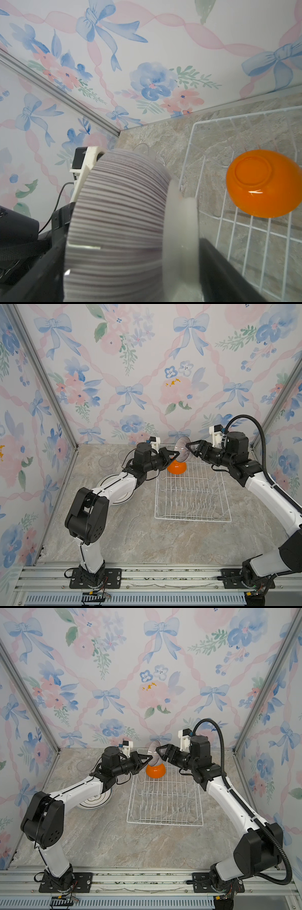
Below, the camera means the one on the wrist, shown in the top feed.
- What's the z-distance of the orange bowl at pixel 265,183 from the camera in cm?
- about 28.4cm
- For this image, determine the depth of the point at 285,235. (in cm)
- about 29.5cm
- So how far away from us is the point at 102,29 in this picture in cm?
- about 40.8cm
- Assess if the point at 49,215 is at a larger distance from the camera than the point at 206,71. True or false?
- true
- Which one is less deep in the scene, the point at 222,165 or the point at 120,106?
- the point at 222,165
